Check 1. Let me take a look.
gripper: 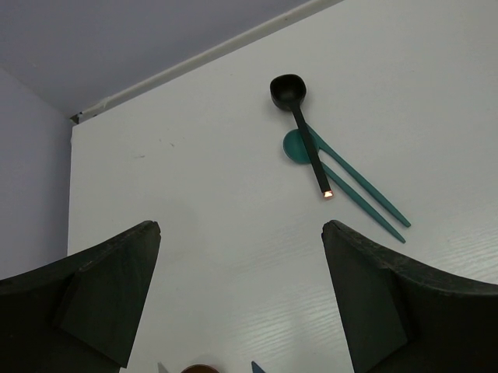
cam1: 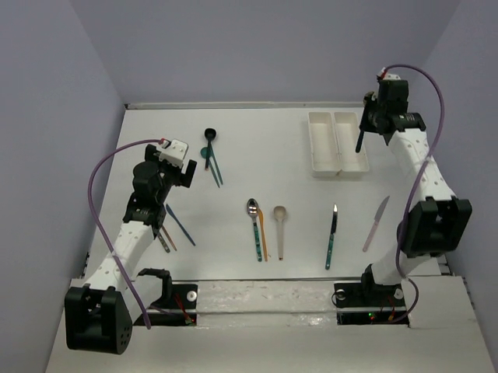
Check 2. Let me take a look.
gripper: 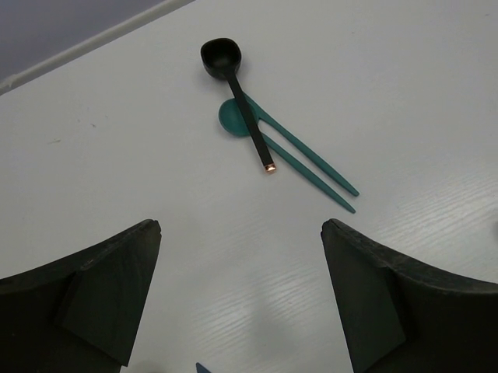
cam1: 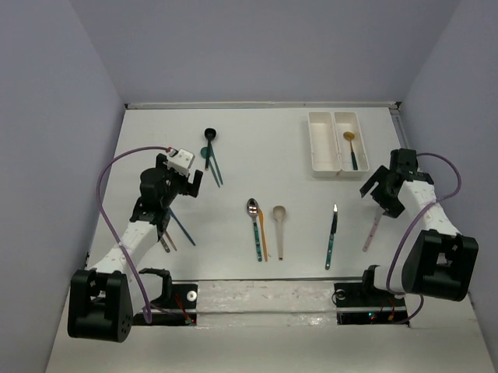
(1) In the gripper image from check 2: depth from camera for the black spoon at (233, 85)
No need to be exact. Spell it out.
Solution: Thirteen inches.
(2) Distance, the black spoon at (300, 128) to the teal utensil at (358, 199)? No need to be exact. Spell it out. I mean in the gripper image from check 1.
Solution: Four inches.
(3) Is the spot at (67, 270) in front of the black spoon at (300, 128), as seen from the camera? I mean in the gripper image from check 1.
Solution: Yes.
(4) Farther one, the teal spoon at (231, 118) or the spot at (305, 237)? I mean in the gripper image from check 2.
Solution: The teal spoon at (231, 118).
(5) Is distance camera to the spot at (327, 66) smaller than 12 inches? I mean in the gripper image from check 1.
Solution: No.
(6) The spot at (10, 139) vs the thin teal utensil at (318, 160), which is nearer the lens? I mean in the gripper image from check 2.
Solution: The thin teal utensil at (318, 160).
